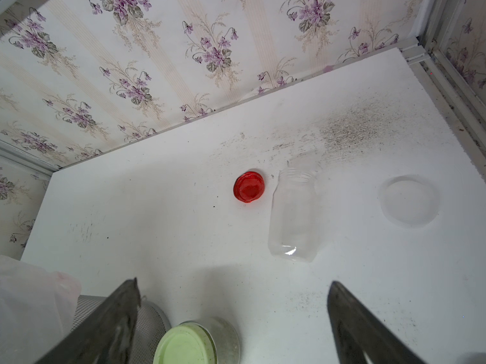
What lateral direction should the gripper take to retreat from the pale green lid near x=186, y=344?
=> Right.
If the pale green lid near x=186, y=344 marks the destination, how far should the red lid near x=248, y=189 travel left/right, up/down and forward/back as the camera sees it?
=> 92 mm to the left, then 167 mm down, then 173 mm back.
